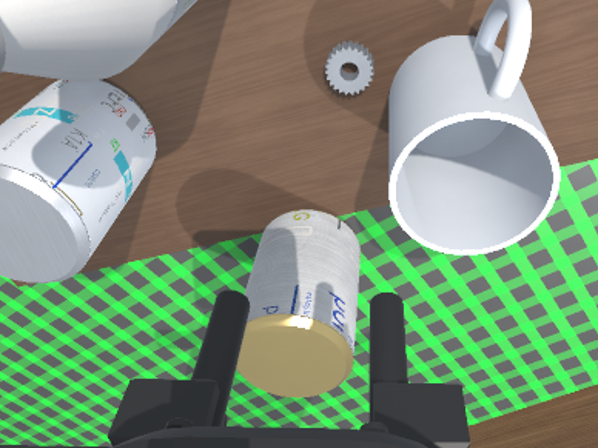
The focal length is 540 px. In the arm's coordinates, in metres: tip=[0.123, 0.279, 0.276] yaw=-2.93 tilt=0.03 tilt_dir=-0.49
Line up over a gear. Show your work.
Gear: at (344, 77)
Going straight down, the gripper lands at: (349, 53)
Error right in the picture ≈ -0.004 m
Error up in the picture ≈ -0.015 m
Picture right, in the arm's axes = (cos(yaw), sin(yaw)) = (cos(-2.93), sin(-2.93)) = (-0.978, -0.210)
Picture up, in the arm's axes = (-sin(yaw), cos(yaw)) = (0.210, -0.978)
Move = error right × picture right + error up × picture up = -0.004 × (-0.978, -0.210) + (-0.015) × (0.210, -0.978) = (0.001, 0.016) m
Target = tip + move = (0.123, 0.279) + (0.001, 0.016) = (0.124, 0.295) m
Distance to move = √(0.001² + 0.016²) = 0.016 m
Lined up to begin with (within 0.02 m)? 0.016 < 0.02, so yes
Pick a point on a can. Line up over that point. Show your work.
Can: at (302, 305)
Going straight down, the gripper lands at: (349, 53)
Error right in the picture ≈ -0.024 m
Error up in the picture ≈ -0.111 m
Picture right, in the arm's axes = (cos(yaw), sin(yaw)) = (cos(-2.93), sin(-2.93)) = (-0.978, -0.210)
Picture up, in the arm's axes = (-sin(yaw), cos(yaw)) = (0.210, -0.978)
Move = error right × picture right + error up × picture up = -0.024 × (-0.978, -0.210) + (-0.111) × (0.210, -0.978) = (0.000, 0.114) m
Target = tip + move = (0.123, 0.279) + (0.000, 0.114) = (0.123, 0.393) m
Distance to move = √(0.000² + 0.114²) = 0.114 m
Lined up to begin with (within 0.02 m)? 0.114 ≥ 0.02, so no
